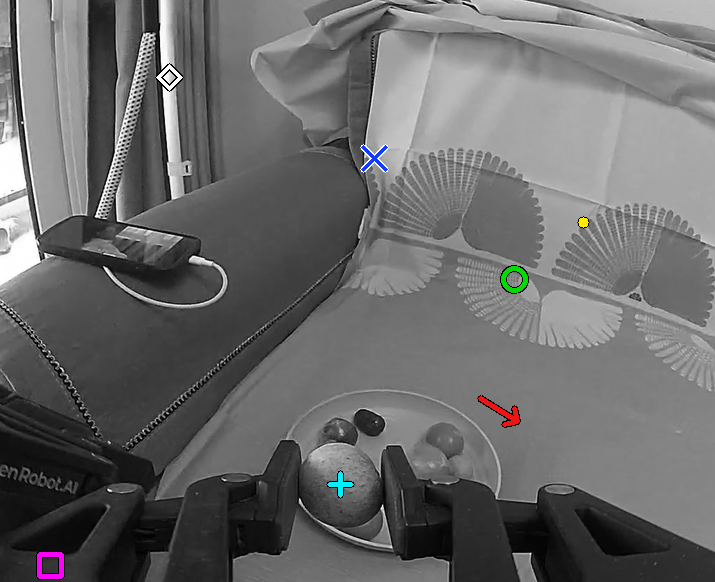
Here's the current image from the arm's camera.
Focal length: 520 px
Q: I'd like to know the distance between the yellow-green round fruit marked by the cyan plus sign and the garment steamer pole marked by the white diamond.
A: 93.7 cm
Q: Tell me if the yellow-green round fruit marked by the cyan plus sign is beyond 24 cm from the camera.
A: No
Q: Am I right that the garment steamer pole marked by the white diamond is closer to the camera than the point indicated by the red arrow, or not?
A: No
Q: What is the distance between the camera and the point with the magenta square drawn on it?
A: 5.6 cm
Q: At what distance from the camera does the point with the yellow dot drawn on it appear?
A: 75.1 cm
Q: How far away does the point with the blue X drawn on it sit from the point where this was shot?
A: 85.0 cm
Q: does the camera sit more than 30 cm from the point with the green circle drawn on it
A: Yes
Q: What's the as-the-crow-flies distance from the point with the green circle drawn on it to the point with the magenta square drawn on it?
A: 80.1 cm
